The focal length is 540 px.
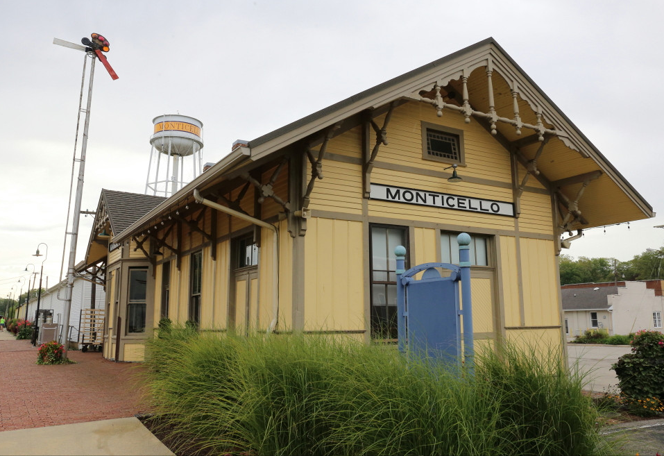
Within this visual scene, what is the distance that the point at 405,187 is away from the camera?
9606 mm

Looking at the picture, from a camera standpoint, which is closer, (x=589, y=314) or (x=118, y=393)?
(x=118, y=393)

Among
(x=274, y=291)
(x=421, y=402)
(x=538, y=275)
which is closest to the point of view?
(x=421, y=402)

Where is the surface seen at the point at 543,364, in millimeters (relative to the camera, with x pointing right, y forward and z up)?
(1631, 4180, -1053)

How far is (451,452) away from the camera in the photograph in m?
3.60

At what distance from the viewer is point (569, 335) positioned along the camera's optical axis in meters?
42.1

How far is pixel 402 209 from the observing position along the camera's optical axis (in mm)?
9498

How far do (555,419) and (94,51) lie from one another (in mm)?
18515

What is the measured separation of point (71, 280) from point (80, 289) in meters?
18.7

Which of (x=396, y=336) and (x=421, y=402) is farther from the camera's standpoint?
(x=396, y=336)

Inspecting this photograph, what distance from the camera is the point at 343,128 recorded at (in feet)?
29.3

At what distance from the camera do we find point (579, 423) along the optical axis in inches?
151

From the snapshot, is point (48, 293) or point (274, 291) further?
point (48, 293)

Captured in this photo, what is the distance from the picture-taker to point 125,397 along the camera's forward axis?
922 cm

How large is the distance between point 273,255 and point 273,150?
6.60 feet

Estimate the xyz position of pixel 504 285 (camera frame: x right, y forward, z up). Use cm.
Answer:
(328, 1034, -110)

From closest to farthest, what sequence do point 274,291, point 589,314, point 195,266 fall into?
point 274,291 → point 195,266 → point 589,314

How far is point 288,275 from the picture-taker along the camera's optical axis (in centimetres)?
830

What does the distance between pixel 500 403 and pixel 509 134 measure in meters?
7.85

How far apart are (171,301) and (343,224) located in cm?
769

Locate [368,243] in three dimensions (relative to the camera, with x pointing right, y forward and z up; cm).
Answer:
(61, 897, -25)

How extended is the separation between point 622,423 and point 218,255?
305 inches

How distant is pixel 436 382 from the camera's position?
402cm
